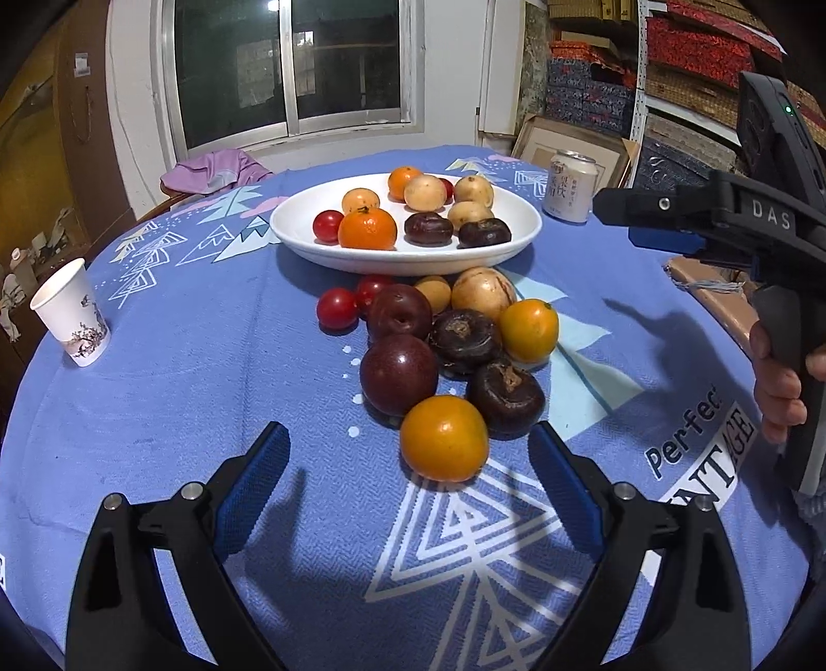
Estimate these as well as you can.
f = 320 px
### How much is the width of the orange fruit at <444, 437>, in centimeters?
Somewhere near 3.6 cm.

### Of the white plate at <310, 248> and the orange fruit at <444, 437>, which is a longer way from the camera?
The white plate.

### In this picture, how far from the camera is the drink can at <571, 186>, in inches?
Roughly 12.5 in from the viewpoint.

